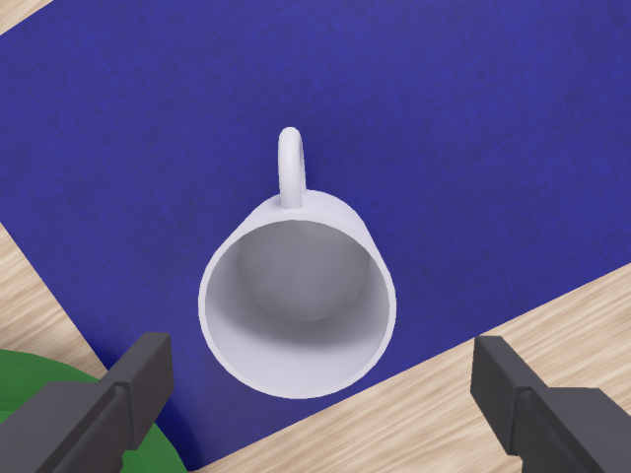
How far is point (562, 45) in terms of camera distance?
24.6 cm

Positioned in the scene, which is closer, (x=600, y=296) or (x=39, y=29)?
(x=39, y=29)

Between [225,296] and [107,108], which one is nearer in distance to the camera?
[225,296]

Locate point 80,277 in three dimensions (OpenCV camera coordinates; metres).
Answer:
(-0.154, 0.027, 0.281)

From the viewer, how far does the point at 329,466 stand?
0.312m

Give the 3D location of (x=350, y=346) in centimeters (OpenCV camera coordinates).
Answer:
(1.9, 5.8, 22.7)

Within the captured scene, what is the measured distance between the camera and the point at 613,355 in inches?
11.42

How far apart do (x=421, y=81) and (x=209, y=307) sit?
0.175 meters

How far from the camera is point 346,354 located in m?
0.223

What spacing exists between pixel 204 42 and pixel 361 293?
0.177 m

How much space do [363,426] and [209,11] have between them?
11.27 inches

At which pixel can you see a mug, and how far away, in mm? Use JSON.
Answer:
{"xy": [298, 291], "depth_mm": 277}

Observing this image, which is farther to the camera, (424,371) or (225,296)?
(424,371)

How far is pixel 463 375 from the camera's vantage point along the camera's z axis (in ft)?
0.968

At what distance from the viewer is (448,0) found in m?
0.242

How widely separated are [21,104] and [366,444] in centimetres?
31.7

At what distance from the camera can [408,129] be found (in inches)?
10.15

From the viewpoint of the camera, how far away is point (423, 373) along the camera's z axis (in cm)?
29.5
